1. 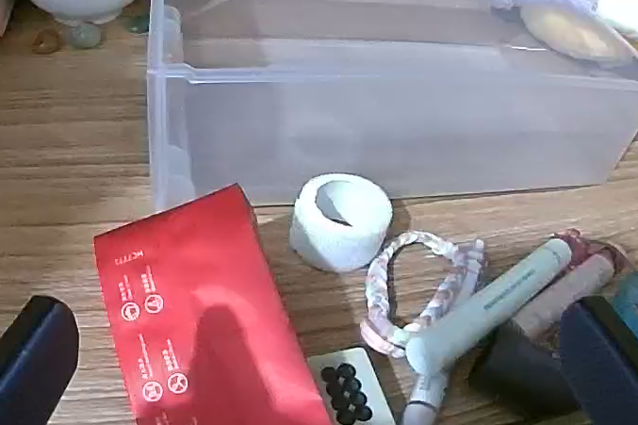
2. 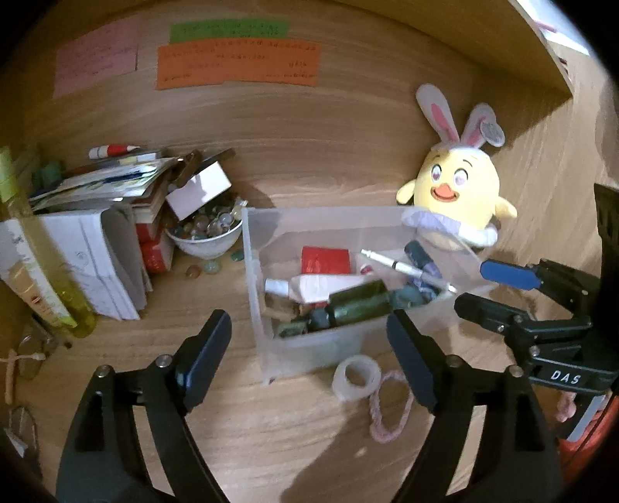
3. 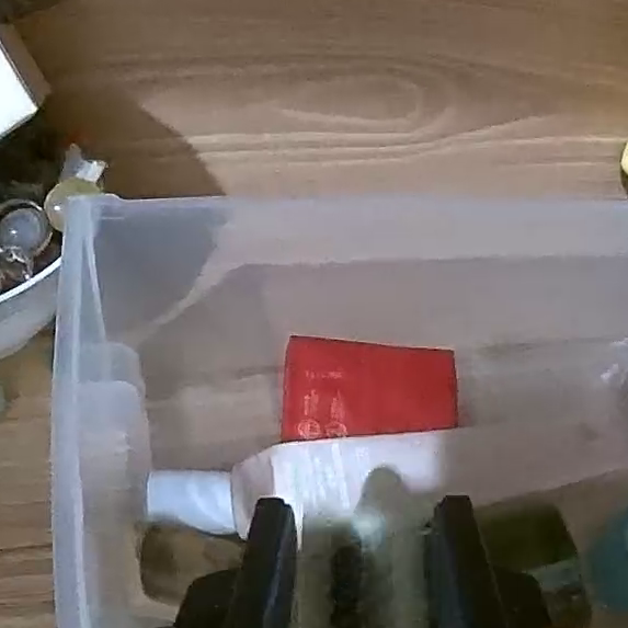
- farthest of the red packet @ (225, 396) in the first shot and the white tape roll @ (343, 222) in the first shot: white tape roll
